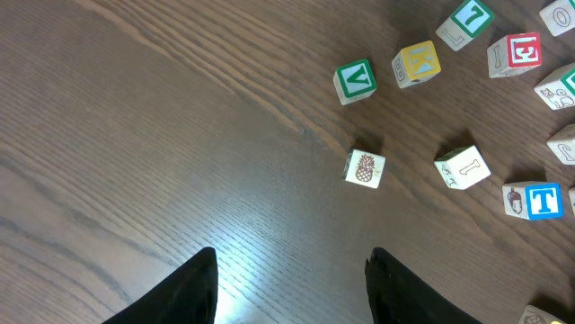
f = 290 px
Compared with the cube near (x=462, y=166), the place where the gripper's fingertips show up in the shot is lower.
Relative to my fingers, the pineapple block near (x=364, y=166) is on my right.
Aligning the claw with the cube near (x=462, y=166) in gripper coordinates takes 16 centimeters right and 5 centimeters down.
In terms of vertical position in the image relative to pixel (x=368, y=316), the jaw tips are further up.
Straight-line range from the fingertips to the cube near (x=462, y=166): 23 centimeters.
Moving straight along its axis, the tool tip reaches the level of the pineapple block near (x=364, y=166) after 17 centimeters.
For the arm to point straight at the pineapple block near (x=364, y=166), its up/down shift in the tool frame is 5 centimeters down.
